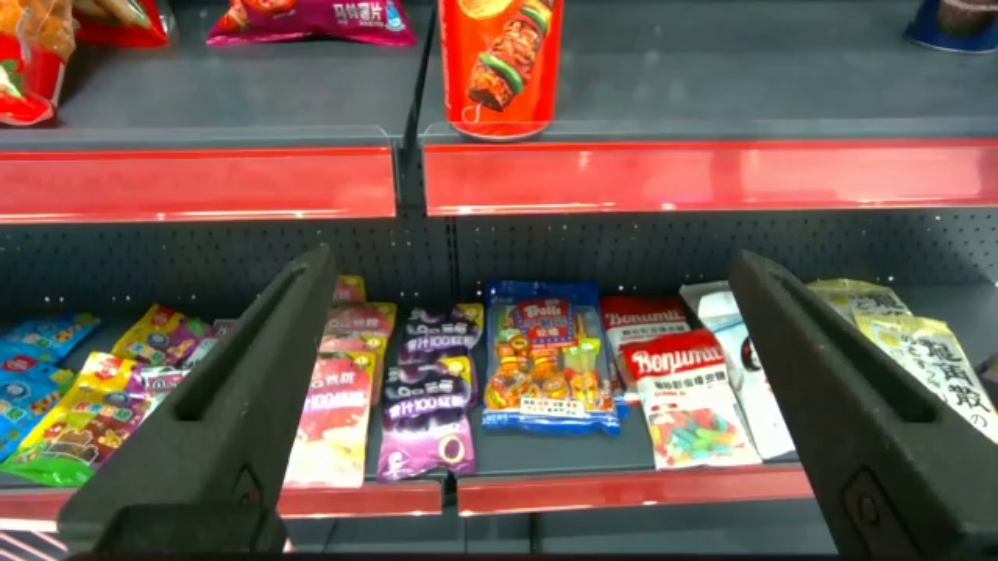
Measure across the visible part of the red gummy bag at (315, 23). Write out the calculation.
Actual size ≈ 15.3 cm
Edges: (219, 23), (409, 23)
Apparent size = 409 − 219 = 190 px
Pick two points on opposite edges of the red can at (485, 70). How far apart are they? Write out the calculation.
Actual size ≈ 6.2 cm
Edges: (443, 70), (557, 70)
Apparent size = 557 − 443 = 114 px
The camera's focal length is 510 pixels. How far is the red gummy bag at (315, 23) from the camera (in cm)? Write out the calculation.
Distance from the camera = focal length × actual size / apparent size = 510 × 15.3 / 190 = 41.1 cm
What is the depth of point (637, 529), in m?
0.91
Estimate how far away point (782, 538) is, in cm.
91.8
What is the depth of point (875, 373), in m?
0.09
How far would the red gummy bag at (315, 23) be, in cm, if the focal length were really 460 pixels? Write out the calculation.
Distance from the camera = focal length × actual size / apparent size = 460 × 15.3 / 190 = 37.0 cm
